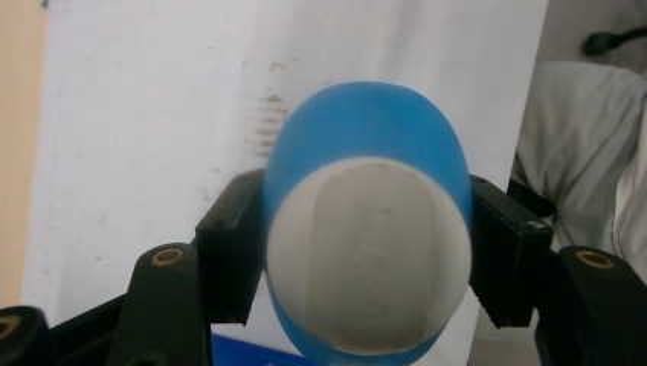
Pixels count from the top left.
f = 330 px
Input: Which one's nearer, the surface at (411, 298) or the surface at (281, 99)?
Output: the surface at (411, 298)
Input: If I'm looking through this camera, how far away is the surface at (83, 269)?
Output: 37.1 centimetres
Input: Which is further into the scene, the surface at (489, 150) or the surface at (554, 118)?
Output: the surface at (554, 118)
